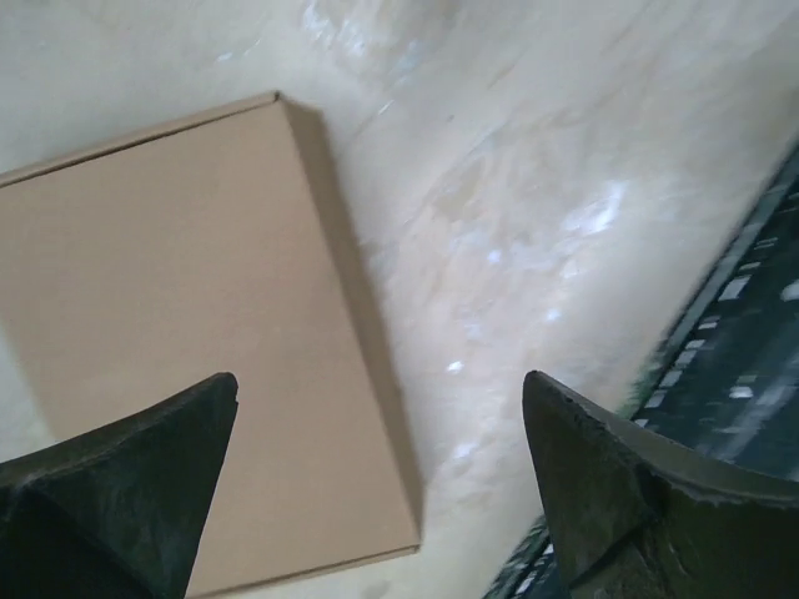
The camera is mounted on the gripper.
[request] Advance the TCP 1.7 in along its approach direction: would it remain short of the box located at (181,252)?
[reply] Yes
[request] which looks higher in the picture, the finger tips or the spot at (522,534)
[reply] The finger tips
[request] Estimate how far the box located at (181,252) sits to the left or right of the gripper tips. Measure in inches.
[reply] 4.1 left
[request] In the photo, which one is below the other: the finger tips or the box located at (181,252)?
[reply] The finger tips
